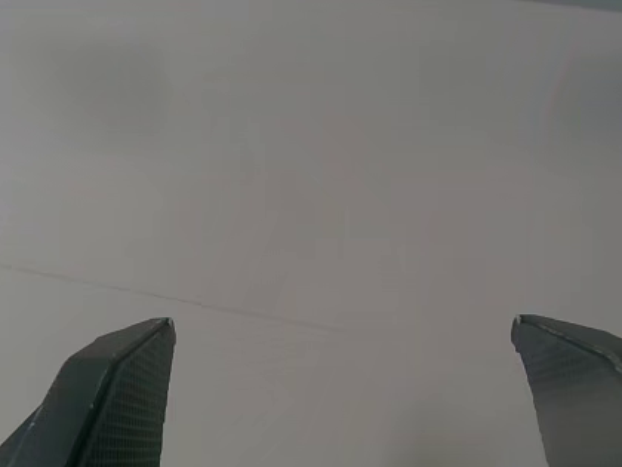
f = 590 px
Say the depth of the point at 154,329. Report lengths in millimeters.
87 mm
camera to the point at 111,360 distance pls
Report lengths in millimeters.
72 mm
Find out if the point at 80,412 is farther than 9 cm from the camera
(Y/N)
N
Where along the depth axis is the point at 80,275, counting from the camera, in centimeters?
23.3 cm
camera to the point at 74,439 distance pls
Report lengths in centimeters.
6.1 cm
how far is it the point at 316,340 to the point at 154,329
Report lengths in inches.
4.9 in
